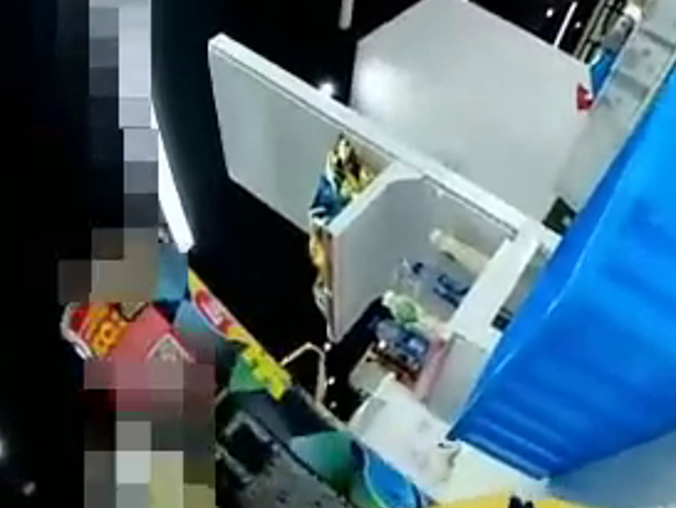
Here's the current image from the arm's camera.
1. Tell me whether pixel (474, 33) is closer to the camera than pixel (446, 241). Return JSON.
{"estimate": false}
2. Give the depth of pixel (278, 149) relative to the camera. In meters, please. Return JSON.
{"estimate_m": 1.79}
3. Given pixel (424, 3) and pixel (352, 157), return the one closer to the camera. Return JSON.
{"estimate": "pixel (352, 157)"}
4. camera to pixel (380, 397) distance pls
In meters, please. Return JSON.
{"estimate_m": 1.22}
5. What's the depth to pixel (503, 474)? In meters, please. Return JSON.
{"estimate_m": 0.46}
